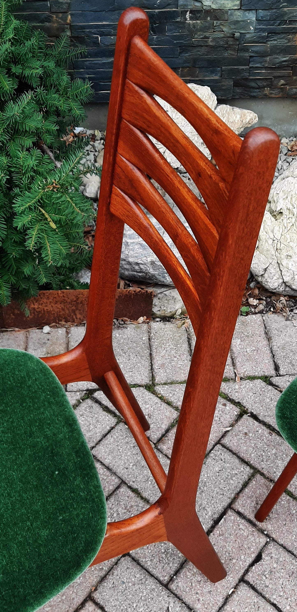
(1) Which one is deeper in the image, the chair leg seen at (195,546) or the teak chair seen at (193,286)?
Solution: chair leg
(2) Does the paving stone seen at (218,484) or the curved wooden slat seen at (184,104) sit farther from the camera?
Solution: paving stone
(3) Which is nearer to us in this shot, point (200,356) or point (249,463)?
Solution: point (200,356)
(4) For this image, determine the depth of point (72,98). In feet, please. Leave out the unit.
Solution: 6.8
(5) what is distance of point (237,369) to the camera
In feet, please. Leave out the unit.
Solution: 6.6
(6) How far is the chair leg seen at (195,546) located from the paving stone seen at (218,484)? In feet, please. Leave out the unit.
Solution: 1.2
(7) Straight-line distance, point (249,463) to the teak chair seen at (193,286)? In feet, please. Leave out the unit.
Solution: 2.8
